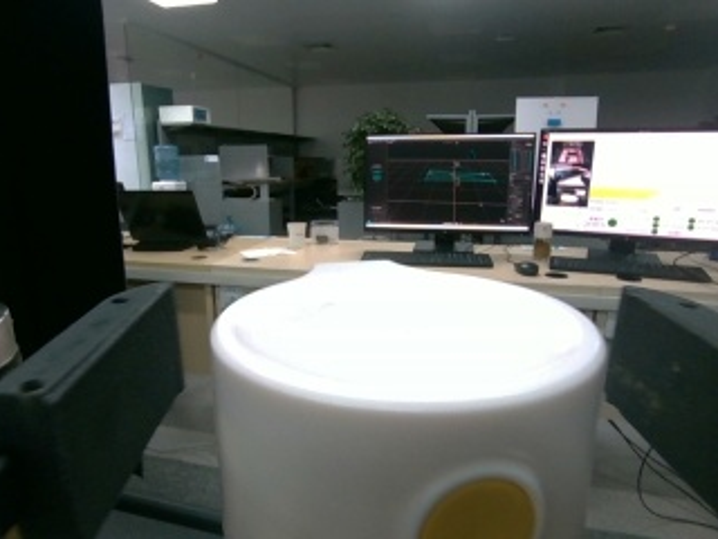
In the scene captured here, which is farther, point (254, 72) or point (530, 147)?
point (254, 72)

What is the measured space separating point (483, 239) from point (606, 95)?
157.66 inches

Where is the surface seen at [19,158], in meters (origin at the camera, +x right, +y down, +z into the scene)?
(-0.821, -0.269, 1.153)

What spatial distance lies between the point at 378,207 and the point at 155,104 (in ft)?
11.666

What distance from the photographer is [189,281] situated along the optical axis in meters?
1.600

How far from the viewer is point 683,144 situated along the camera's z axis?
63.33 inches

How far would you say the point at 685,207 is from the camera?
5.339 feet

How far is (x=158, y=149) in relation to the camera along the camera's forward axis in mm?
4318

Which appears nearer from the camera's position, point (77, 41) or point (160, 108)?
point (77, 41)

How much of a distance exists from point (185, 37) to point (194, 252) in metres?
3.617

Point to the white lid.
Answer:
[409, 337]

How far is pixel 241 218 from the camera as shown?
4036 millimetres

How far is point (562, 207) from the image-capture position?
70.03 inches

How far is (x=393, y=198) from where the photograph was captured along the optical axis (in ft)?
6.462

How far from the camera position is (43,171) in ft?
3.806

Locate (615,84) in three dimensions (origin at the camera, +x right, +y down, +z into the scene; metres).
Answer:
(2.638, -1.906, 5.063)

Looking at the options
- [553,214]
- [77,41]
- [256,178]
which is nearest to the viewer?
[77,41]

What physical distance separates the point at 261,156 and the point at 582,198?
3190 millimetres
